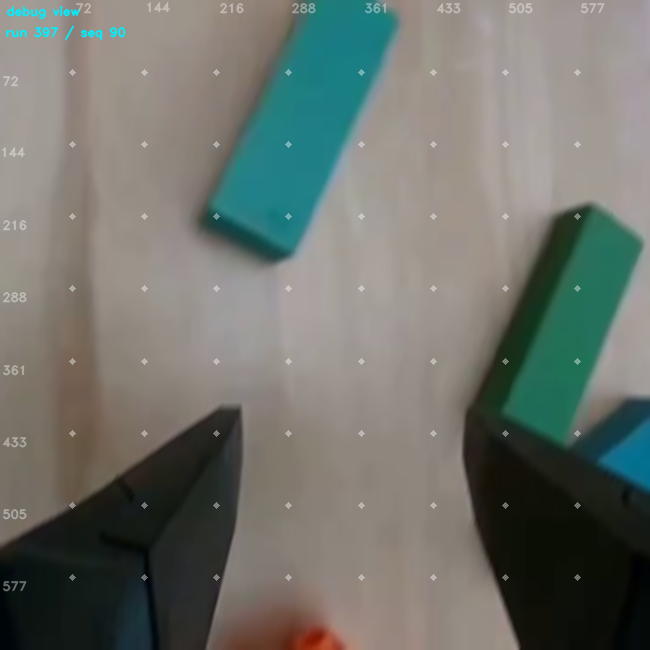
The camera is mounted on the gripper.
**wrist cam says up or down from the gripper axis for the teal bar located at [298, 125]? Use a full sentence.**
The gripper, to aim squarely at the teal bar located at [298, 125], must move in the image up.

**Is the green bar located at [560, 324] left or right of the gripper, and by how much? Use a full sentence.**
The lateral offset of the green bar located at [560, 324] from the gripper fingertips is 0.065 meters right.

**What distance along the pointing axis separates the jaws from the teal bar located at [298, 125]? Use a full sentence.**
Along where the gripper points, the separation between its tips and the teal bar located at [298, 125] is 0.057 meters.

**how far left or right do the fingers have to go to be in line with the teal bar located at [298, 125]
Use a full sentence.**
The lateral move that lines the hand up with the teal bar located at [298, 125] is 0.011 meters left.

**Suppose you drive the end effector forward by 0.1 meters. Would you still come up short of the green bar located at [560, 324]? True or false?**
False.

